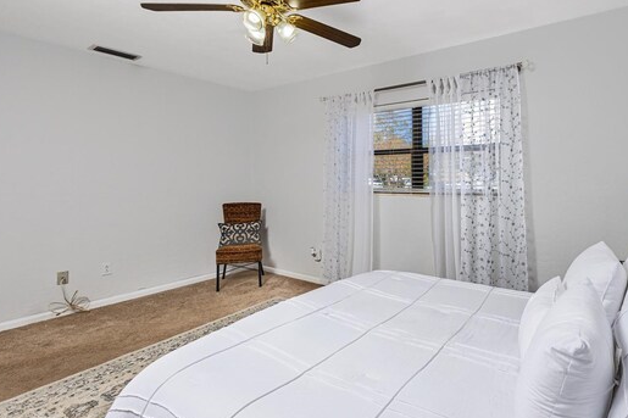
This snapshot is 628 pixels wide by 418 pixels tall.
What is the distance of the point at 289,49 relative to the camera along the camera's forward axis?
3.14 metres

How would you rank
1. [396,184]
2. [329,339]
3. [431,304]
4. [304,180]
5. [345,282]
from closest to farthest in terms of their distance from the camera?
[329,339], [431,304], [345,282], [396,184], [304,180]

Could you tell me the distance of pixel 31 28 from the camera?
2828mm

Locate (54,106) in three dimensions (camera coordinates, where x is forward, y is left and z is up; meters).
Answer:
(3.20, 2.42, 0.96)

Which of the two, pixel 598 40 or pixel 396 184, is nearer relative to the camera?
pixel 598 40

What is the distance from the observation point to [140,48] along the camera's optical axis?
3.17 metres

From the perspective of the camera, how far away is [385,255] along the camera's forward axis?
3.57 metres

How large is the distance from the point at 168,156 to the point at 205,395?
3.46 metres

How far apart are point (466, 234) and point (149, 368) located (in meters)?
2.59

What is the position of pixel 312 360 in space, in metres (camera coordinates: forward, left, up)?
(1.23, 0.00, -0.55)

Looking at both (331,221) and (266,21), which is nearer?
(266,21)

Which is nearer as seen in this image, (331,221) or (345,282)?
(345,282)

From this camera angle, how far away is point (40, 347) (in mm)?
2668

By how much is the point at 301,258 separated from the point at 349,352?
3.06m

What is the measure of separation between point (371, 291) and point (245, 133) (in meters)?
3.45

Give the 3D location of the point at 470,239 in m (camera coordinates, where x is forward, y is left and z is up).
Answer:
(2.89, -1.41, -0.27)

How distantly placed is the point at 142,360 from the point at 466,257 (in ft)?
8.80

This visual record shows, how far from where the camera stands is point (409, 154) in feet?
11.1

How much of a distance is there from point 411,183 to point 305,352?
2504 mm

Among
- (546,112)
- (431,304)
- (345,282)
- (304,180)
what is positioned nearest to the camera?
(431,304)

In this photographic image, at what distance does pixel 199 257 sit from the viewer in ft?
14.2

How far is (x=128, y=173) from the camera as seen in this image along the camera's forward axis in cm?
370

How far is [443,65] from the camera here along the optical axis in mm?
3031
